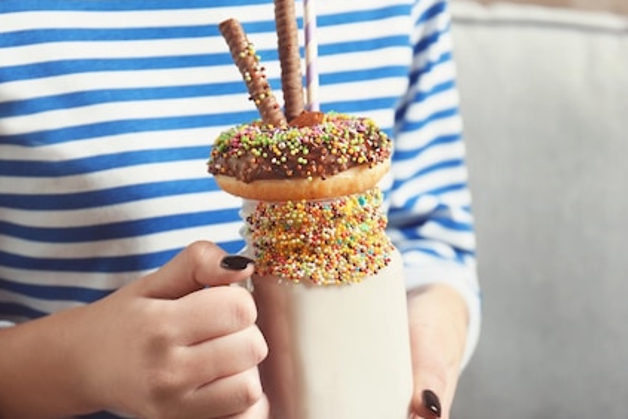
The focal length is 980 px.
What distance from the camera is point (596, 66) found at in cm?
126

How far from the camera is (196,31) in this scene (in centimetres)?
76

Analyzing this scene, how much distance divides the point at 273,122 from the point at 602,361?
0.81m

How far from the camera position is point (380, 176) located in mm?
582

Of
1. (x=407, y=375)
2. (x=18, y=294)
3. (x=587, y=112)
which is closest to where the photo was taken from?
(x=407, y=375)

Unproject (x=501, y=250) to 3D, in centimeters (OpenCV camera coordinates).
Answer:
(24, 5, 127)

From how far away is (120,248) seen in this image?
73 cm

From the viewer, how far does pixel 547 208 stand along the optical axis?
4.11ft

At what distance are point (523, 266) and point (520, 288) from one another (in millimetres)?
30

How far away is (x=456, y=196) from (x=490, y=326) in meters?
0.41

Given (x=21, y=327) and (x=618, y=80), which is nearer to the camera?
(x=21, y=327)

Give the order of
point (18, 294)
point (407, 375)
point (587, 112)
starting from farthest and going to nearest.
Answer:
point (587, 112) → point (18, 294) → point (407, 375)

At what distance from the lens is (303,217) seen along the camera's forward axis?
1.89 ft

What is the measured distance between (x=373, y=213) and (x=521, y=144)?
70cm

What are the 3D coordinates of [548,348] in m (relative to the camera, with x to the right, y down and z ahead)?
(0.30, 0.18, 1.27)

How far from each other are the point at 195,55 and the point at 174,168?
0.09 meters

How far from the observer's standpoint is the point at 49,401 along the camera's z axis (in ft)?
2.23

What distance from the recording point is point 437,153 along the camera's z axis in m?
0.91

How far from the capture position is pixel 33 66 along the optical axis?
714mm

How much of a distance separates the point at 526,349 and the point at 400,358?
2.28 feet

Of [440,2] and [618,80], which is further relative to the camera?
[618,80]

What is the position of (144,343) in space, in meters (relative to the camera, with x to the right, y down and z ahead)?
(-0.10, 0.08, 0.58)

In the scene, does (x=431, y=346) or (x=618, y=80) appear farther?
(x=618, y=80)
